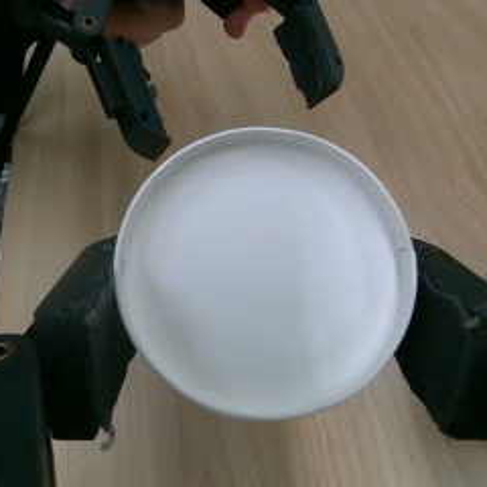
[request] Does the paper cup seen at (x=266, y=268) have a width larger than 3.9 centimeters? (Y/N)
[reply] Y
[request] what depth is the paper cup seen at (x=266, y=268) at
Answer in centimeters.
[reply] The camera is 8.2 centimeters from the paper cup seen at (x=266, y=268).
